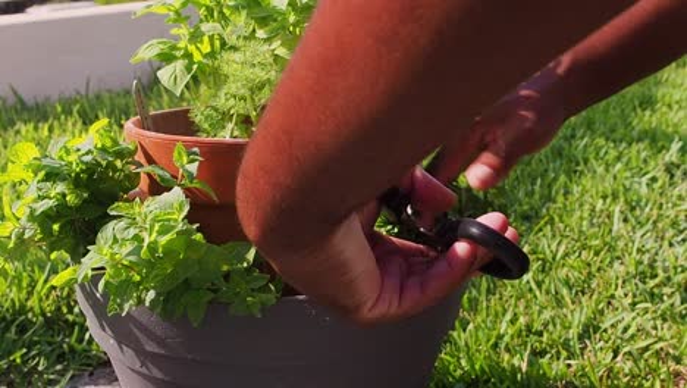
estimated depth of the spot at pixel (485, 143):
42.8 inches
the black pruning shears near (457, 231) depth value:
42.4 inches
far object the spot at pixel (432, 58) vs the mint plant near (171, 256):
the mint plant near (171, 256)
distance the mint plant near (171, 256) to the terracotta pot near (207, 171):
3.9 inches
